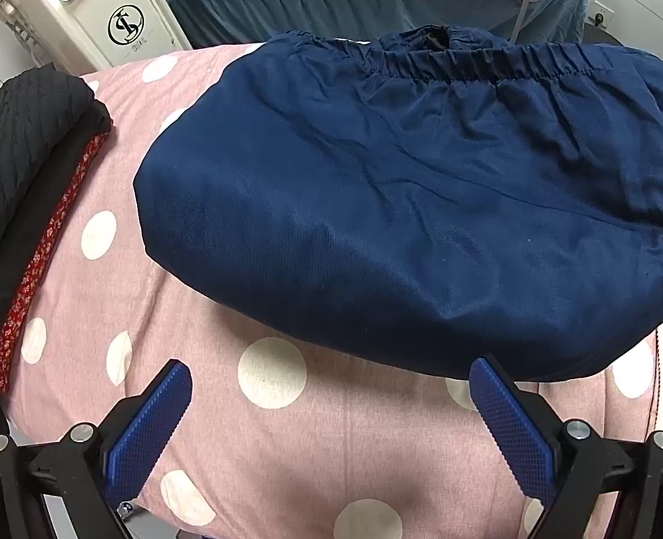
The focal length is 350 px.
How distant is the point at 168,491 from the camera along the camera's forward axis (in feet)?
0.922

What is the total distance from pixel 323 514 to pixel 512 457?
10.27 inches

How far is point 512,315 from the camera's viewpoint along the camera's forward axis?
138mm

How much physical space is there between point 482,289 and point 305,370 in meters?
0.205

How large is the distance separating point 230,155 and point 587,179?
8.02 inches

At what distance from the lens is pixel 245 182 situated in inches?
6.71

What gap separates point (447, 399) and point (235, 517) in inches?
9.28

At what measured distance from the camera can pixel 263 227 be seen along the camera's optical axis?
0.545 feet

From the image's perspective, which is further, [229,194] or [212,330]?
[212,330]

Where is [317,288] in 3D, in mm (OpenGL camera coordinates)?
(-7, -9, -166)

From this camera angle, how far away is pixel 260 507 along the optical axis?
27.1cm

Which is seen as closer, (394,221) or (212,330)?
(394,221)

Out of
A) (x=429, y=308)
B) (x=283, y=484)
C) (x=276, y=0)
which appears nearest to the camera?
(x=429, y=308)

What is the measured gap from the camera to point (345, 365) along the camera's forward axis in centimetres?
30.5

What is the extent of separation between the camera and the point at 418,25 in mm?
732

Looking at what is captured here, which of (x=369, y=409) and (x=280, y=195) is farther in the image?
(x=369, y=409)

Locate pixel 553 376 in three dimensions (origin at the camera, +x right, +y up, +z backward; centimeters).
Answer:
(11.8, -5.8, -15.1)

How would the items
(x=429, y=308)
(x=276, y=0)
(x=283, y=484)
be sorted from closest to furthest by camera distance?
(x=429, y=308) → (x=283, y=484) → (x=276, y=0)

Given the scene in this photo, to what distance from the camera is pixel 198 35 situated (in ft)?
4.187

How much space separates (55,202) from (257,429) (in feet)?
1.307

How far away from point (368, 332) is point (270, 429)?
0.618ft

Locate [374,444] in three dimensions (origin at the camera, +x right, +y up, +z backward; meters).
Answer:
(0.038, -0.155, -0.280)

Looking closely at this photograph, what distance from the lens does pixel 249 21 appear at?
103.4cm
